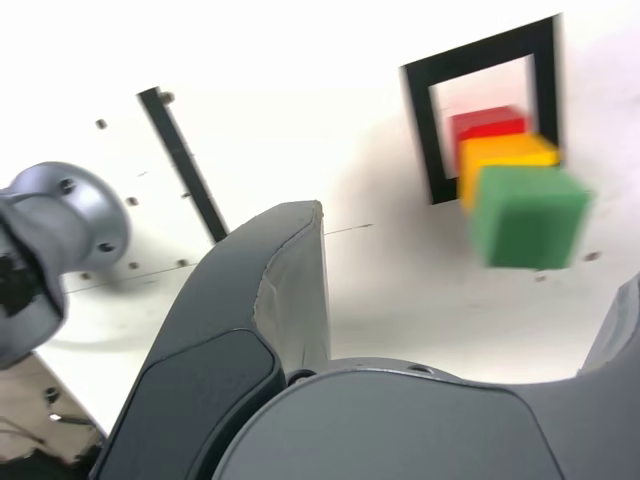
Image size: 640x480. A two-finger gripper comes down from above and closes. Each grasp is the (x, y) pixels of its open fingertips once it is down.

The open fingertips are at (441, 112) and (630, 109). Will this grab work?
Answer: No

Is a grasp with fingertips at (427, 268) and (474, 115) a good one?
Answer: No

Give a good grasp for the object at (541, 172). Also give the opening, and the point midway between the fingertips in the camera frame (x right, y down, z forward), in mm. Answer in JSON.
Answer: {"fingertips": [[435, 206], [602, 202]], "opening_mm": 84, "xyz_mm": [106, -19, 206]}

